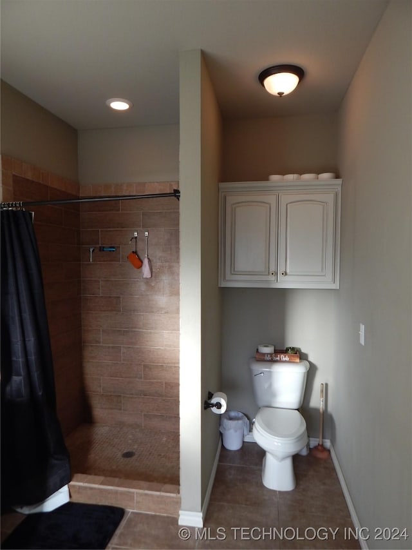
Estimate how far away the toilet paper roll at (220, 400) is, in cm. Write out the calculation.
Edge pixels: (218, 391), (218, 414)
Actual size ≈ 13.9 cm
Size in pixels = 414 - 391 = 23 px
Focal length ≈ 320 px
Distance = focal length × actual size / size in pixels = 320 × 13.9 / 23 = 193.4 cm
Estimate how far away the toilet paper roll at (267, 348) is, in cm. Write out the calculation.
Edge pixels: (257, 349), (274, 349)
Actual size ≈ 13.7 cm
Size in pixels = 274 - 257 = 17 px
Distance = focal length × actual size / size in pixels = 320 × 13.7 / 17 = 257.9 cm
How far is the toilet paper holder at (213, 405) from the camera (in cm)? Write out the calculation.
Edge pixels: (210, 391), (210, 408)
Actual size ≈ 10.0 cm
Size in pixels = 408 - 391 = 17 px
Distance = focal length × actual size / size in pixels = 320 × 10.0 / 17 = 188.2 cm
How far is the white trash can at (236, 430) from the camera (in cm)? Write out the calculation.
Edge pixels: (234, 410), (234, 450)
Actual size ≈ 31.7 cm
Size in pixels = 450 - 410 = 40 px
Distance = focal length × actual size / size in pixels = 320 × 31.7 / 40 = 253.6 cm
